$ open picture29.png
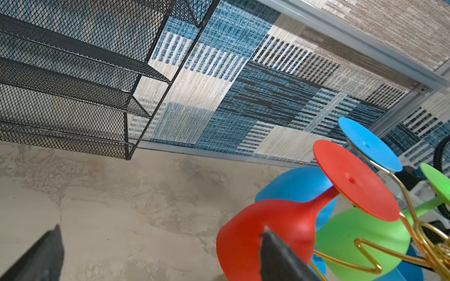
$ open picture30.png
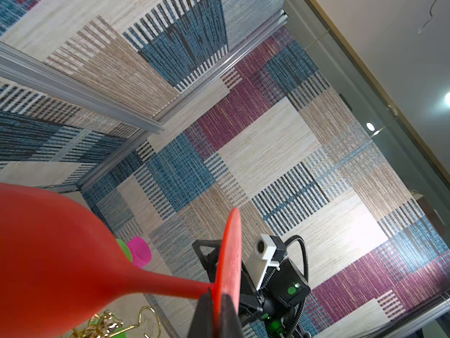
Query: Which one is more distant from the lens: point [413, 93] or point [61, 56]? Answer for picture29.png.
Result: point [413, 93]
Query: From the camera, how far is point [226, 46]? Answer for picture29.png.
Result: 0.509 m
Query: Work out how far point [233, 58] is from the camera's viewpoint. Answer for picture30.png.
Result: 0.850 m
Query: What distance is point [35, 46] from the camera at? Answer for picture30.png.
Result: 0.374 m
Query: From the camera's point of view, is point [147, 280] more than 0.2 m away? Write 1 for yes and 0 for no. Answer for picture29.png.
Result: 1
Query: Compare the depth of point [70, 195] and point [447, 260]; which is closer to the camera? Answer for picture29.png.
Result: point [447, 260]
